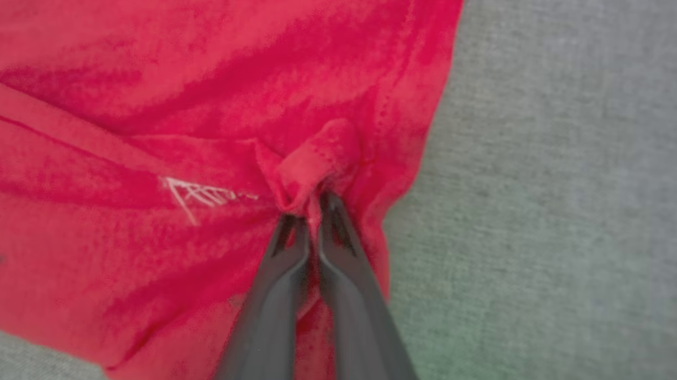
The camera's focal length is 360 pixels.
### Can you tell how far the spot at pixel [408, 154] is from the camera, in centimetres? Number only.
10

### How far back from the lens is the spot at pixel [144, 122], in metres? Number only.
0.10

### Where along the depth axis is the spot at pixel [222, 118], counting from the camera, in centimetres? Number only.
10

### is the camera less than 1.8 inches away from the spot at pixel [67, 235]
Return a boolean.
false

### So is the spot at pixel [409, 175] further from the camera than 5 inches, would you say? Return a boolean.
false

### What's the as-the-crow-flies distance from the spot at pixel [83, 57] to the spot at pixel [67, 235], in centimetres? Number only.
5

